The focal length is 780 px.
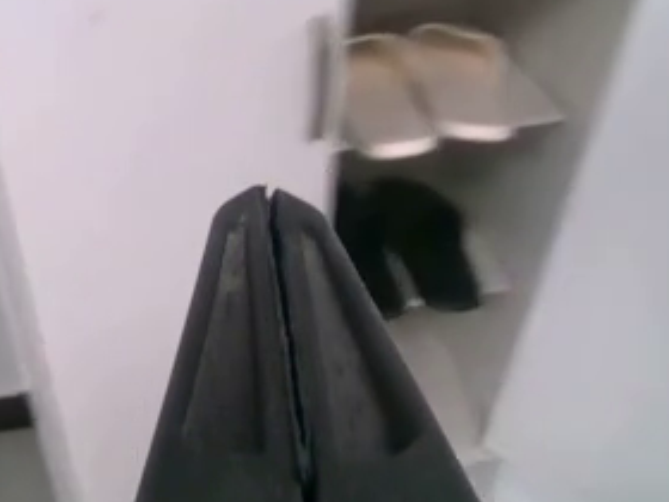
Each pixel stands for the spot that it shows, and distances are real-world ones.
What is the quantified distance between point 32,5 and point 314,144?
8.79 inches

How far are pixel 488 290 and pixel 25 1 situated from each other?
1.895 feet

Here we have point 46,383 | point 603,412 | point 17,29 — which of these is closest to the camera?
point 17,29

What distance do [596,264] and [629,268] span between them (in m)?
0.03

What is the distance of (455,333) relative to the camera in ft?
3.38

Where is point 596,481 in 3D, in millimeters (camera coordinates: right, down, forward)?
(271, 245, 903)

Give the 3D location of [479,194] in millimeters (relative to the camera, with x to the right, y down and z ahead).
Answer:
(153, -63, 917)

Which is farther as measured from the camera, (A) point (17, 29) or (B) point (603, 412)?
(B) point (603, 412)

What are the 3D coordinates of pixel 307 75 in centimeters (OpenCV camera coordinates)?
(-2.1, -11.9, 54.1)

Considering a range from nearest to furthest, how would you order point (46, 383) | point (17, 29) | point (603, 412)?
point (17, 29) → point (46, 383) → point (603, 412)

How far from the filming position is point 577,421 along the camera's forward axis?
2.854 feet

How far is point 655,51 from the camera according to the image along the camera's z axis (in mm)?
625

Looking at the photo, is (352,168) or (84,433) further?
(352,168)

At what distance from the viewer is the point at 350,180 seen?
955 mm

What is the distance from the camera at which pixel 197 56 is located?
19.68 inches

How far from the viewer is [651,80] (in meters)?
0.64

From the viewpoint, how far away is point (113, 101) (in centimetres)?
49.8

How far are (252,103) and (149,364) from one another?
0.872 feet

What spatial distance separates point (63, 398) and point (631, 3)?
1.806 ft

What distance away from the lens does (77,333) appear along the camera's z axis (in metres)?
0.62

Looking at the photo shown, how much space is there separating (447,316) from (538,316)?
0.24m

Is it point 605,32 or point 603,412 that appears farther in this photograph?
point 603,412

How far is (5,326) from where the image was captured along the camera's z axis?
0.96 meters
